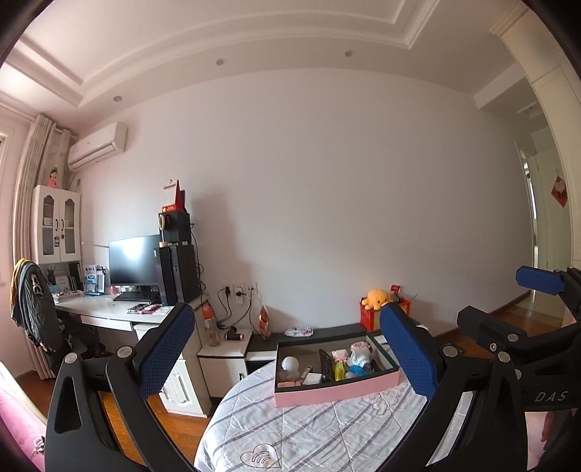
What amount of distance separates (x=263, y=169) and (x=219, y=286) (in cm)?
91.9

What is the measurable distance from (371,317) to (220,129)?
5.925 feet

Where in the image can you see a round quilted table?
(308,435)

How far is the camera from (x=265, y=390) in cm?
45.3

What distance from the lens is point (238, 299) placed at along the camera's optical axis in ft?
5.04

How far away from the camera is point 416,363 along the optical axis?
6.9cm

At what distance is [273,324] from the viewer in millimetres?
1549

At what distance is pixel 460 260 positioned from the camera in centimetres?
156.9

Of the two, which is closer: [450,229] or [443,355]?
[443,355]

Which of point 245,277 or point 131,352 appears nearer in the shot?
point 131,352

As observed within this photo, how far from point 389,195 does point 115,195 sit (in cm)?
236.0

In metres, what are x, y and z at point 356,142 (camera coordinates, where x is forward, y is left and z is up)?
(1.602, -0.567, 0.771)

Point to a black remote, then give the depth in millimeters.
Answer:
(326,365), 502 millimeters

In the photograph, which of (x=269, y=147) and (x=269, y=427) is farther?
(x=269, y=147)

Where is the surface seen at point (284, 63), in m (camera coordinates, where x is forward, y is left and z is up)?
(1.525, 0.012, 1.542)

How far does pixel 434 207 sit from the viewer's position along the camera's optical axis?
1587mm

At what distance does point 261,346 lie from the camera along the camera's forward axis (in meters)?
1.32

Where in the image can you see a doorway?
[544,235]

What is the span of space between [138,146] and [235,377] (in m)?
2.04

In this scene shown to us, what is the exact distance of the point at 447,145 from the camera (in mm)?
1610
